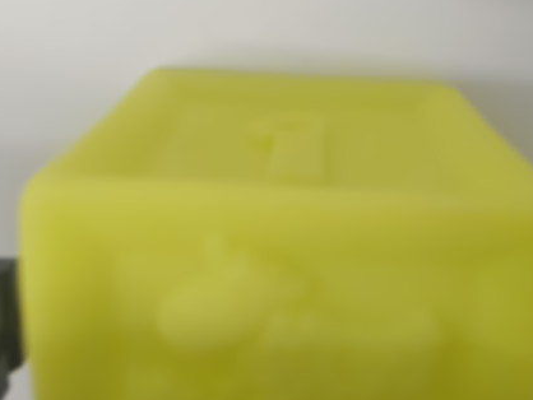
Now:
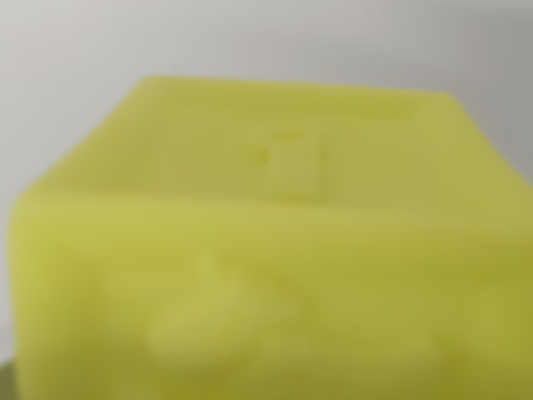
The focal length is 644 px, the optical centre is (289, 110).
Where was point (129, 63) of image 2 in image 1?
out of view
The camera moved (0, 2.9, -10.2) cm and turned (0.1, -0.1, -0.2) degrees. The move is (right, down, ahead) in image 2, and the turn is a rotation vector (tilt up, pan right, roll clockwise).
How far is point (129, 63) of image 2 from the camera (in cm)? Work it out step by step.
Match in image 1: out of view, so can't triangulate
Estimated depth ≈ 21.9 cm
